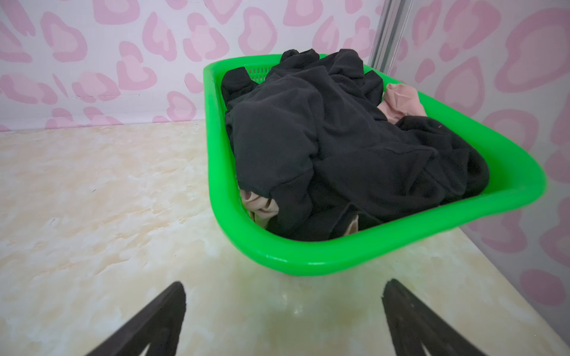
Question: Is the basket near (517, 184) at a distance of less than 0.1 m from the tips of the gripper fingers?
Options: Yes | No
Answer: No

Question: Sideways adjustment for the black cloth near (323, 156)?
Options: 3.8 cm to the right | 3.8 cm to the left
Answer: 3.8 cm to the right

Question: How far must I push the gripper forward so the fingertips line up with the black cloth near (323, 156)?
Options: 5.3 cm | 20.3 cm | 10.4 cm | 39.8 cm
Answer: 10.4 cm

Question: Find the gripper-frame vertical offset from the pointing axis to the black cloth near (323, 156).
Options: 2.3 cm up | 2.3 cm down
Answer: 2.3 cm up

